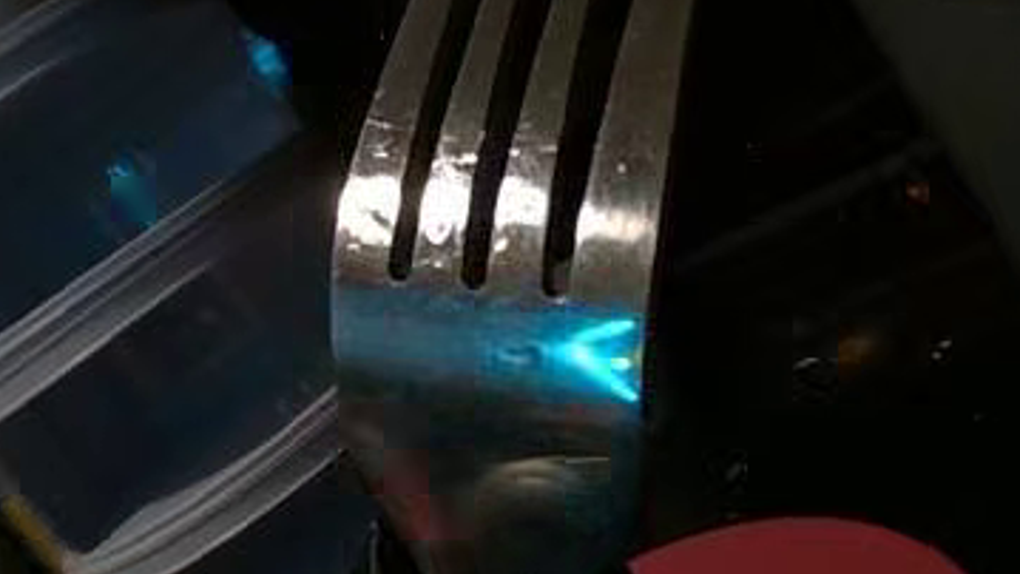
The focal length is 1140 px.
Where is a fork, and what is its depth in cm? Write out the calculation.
Location: (510, 248)
Edge pixels: (352, 167), (660, 207)
Span in the image = sqrt((660 - 352)^2 + (207 - 167)^2) = 311 px
Actual span ≈ 2.4 cm
Distance from the camera = focal length * actual span / span in the image = 1140 * 2.4 / 311 = 8.8 cm
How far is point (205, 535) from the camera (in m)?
0.52
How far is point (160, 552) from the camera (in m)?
0.52
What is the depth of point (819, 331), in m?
0.51
